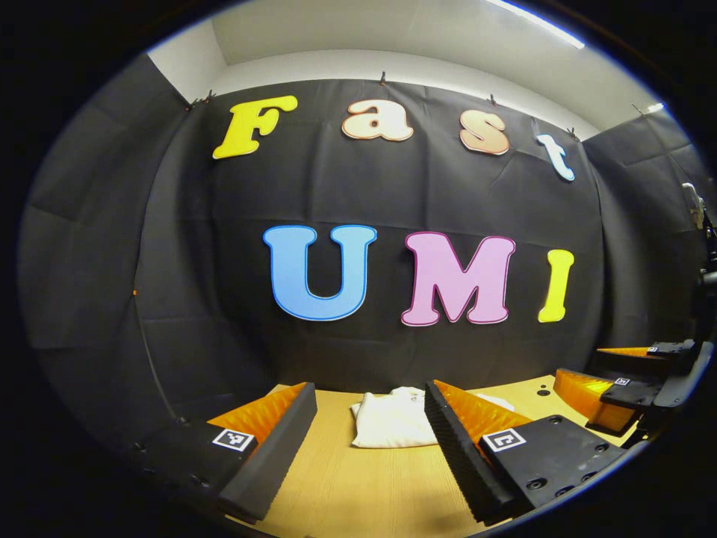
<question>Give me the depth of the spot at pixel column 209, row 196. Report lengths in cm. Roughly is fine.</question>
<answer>That's 69cm.</answer>
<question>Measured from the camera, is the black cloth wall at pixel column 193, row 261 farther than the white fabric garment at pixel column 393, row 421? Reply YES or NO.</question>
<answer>YES</answer>
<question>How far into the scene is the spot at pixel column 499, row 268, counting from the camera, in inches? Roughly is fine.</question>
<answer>25in from the camera.</answer>
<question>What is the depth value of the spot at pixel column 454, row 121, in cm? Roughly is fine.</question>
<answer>The depth is 64cm.</answer>
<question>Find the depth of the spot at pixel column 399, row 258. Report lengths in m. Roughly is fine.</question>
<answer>Maybe 0.67m.</answer>
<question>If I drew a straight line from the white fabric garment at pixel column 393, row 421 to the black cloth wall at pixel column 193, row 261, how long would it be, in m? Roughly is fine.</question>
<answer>Estimated: 0.86m.</answer>
